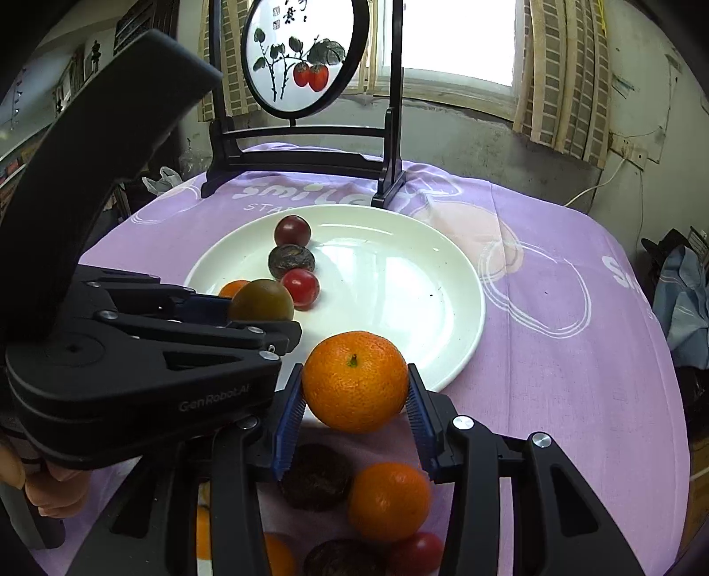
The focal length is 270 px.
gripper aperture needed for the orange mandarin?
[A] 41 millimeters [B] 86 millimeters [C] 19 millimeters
[A] 41 millimeters
